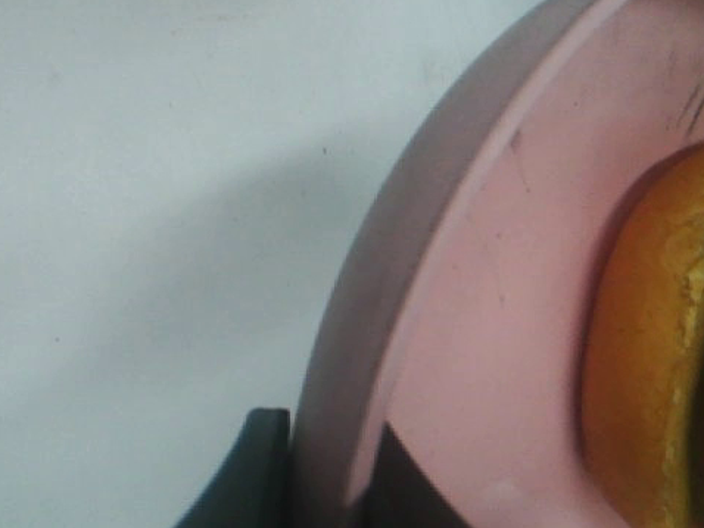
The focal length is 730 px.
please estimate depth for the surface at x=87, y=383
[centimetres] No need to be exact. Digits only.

29

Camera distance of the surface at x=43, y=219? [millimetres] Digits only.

266

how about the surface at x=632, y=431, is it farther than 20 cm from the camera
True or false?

false

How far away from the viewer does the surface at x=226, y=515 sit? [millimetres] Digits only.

82

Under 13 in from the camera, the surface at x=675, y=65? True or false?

true

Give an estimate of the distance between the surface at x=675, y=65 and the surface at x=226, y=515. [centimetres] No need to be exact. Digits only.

13

